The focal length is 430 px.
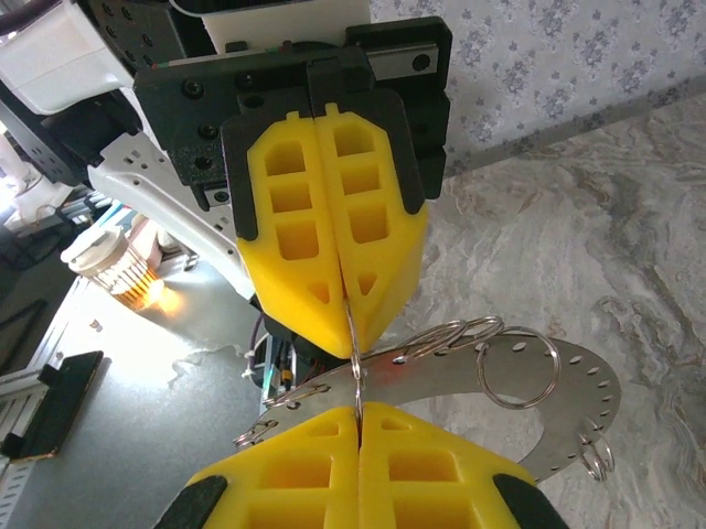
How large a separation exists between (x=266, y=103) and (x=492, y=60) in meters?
0.601

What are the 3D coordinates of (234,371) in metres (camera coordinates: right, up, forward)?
(-0.157, -0.140, 0.562)

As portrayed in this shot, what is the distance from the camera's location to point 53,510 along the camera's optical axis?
50.7 cm

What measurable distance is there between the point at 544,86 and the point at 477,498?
73.0 cm

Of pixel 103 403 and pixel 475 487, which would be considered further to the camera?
pixel 103 403

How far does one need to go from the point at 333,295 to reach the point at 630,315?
1.427 ft

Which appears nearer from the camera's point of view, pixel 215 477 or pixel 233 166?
pixel 215 477

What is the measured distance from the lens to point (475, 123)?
69.3cm

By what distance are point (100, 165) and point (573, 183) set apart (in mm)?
566

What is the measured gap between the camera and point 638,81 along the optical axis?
2.183 feet

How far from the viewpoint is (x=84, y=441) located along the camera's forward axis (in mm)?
567

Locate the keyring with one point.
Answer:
(519, 369)

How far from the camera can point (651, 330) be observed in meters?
0.415

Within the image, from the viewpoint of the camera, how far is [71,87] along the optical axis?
30.8cm

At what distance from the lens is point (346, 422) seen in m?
0.082

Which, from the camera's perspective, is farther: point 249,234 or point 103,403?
point 103,403

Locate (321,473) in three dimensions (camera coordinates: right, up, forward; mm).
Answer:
(-6, -35, 72)

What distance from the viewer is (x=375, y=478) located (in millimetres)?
63
